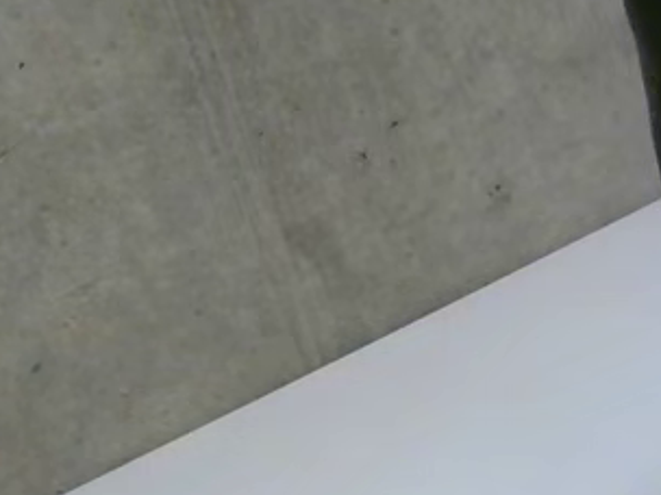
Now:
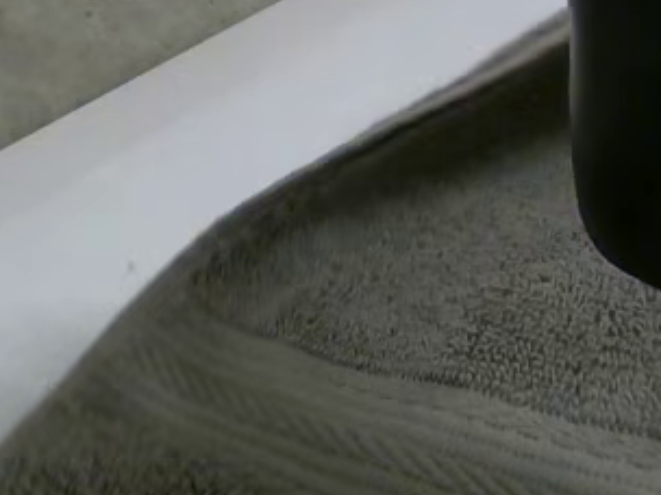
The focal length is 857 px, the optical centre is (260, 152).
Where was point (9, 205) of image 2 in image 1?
[342, 439]
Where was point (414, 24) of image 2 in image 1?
out of view
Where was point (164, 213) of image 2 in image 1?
out of view
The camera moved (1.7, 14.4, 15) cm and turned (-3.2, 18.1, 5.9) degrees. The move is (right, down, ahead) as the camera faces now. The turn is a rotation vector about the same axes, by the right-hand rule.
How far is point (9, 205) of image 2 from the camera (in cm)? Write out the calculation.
In image 1: (342, 439)
Lens distortion: small
Without the rotation = (342, 439) rotated by (3.2, -18.1, -5.9) degrees = (96, 394)
Disparity in y = 394 - 205 = 189 px
Pixels from centre = 394 - 152 = 242 px
Depth = (focal length · move down - pixels from centre · move ahead) / disparity = (857 · 14.4 - 242 · 15) / 189 = (12340.8 - 3630) / 189 = 8710.8 / 189 = 46.1 cm
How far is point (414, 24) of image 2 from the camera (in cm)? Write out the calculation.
In image 1: out of view, so can't triangulate
Depth by eye ≈ 50.5 cm
